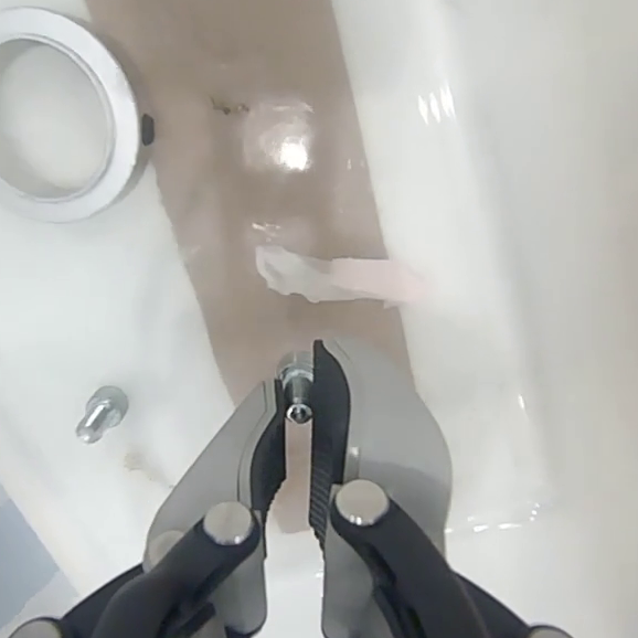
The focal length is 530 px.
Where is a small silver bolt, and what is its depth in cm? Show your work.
Position in the image: (106, 408)
Edges: (77, 437), (122, 392)
Size in the image = sqrt((122 - 77)^2 + (437 - 392)^2) = 64 px
Real size: about 2.1 cm
Distance from the camera = focal length * real size / size in the image = 530 * 2.1 / 64 = 17.4 cm
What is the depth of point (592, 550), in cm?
21.1
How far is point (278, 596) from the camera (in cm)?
22.4
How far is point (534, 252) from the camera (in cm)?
15.4
